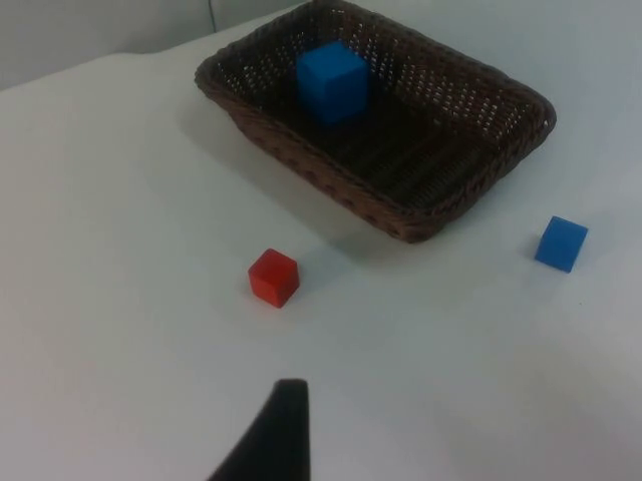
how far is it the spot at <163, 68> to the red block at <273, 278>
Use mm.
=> 354 millimeters.
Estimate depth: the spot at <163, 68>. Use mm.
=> 695 millimeters.
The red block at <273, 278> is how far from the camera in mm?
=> 462 millimeters.
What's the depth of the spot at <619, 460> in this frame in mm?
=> 398 millimeters.
